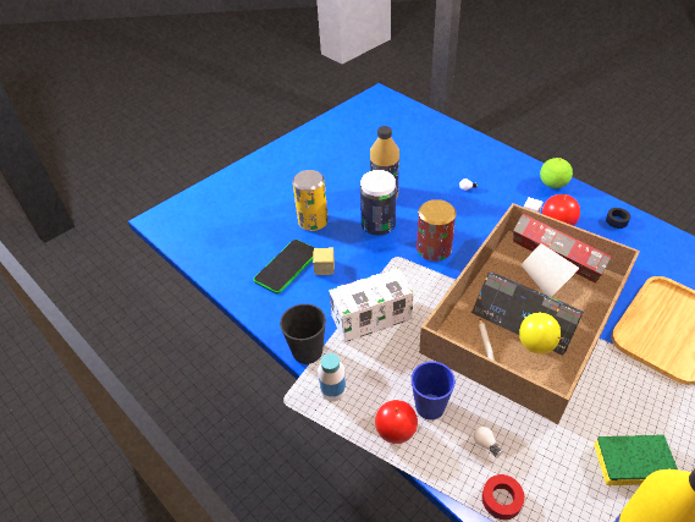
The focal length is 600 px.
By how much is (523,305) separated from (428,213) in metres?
0.257

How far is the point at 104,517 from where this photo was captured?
5.661 feet

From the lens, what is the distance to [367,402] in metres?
1.003

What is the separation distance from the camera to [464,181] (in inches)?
53.39

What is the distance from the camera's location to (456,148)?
4.877 ft

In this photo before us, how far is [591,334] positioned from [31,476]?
1.656 metres

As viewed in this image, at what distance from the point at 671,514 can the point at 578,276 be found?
622 mm

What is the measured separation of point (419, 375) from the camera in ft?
3.162

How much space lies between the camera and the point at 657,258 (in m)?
1.200

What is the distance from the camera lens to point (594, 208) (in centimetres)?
131.2

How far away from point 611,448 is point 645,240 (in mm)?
524

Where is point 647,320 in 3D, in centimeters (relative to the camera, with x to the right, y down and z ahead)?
(55.9, 11.1, 108.7)

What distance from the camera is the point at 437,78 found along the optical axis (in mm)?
2572

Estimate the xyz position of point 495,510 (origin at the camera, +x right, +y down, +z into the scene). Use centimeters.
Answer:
(21.4, 35.7, 85.1)

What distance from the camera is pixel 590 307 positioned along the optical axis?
1115 mm

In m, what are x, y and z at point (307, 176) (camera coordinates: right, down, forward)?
(-0.081, -0.175, 1.237)
